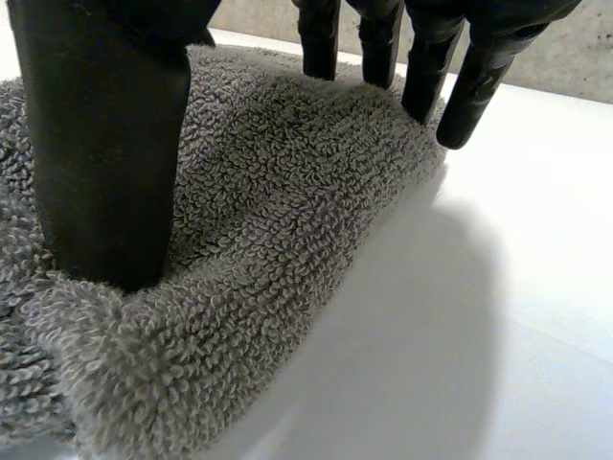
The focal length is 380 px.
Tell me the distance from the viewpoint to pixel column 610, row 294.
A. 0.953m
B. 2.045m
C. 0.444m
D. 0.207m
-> D
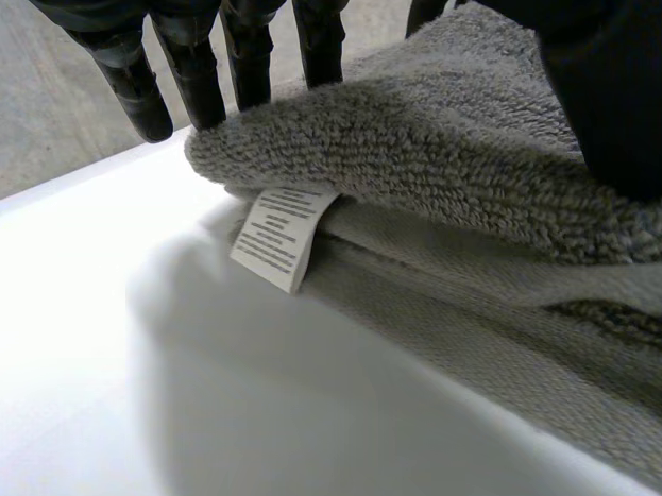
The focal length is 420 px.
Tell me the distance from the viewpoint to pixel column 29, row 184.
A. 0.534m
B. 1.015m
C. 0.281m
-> A
